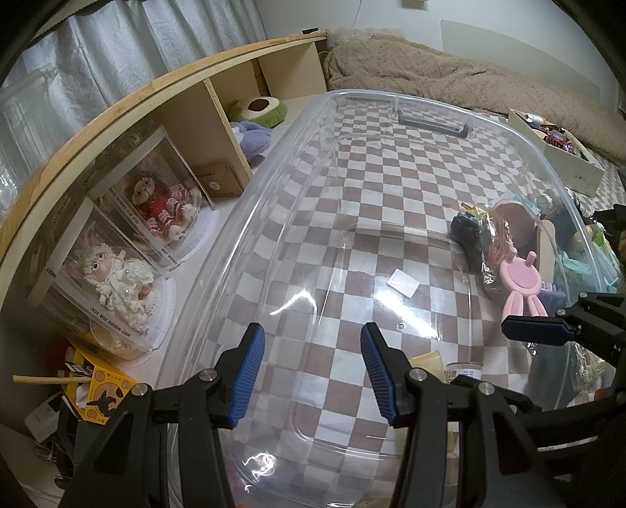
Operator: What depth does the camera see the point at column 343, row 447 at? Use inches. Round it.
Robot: 8 inches
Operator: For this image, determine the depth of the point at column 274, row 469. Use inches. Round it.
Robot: 8 inches
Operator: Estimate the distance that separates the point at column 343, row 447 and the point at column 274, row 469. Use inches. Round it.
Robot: 3 inches
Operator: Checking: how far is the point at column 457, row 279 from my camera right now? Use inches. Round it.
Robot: 12 inches
